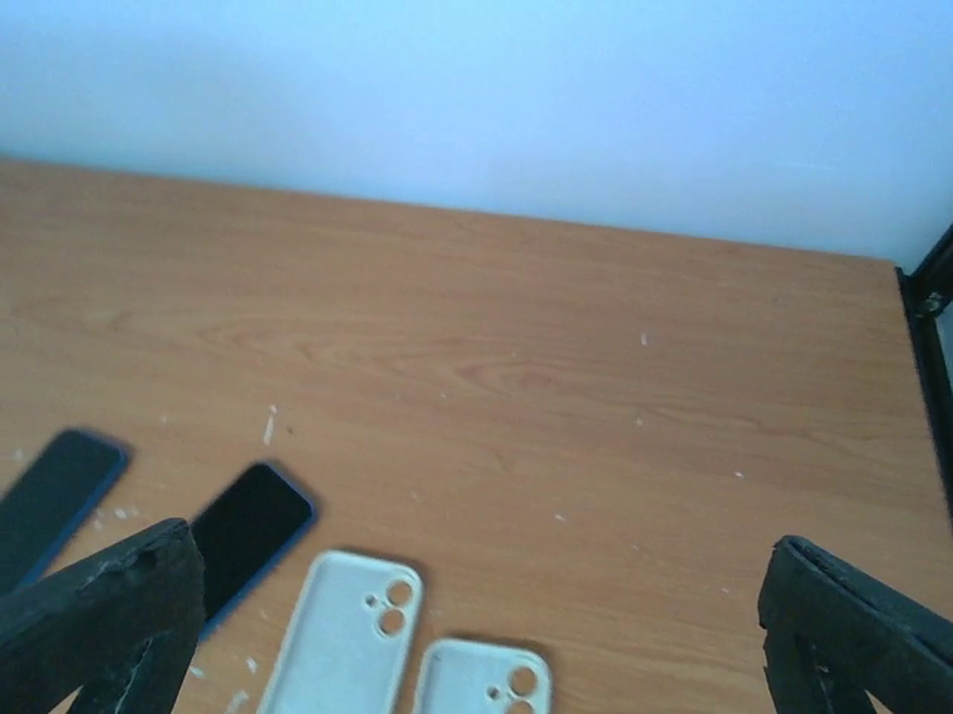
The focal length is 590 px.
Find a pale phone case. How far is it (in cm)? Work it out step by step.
Pixel: (346, 646)
Opposite edges: (290, 628), (405, 657)
Size in the image = √((405 − 290)² + (657 − 628)²) = 119 px
Actual size ≈ 7.7 cm
Depth = focal length × actual size ÷ size in the image = 590 × 7.7 ÷ 119 = 38.2 cm
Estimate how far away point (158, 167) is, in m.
0.664
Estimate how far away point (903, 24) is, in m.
0.381
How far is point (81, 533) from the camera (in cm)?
41.6
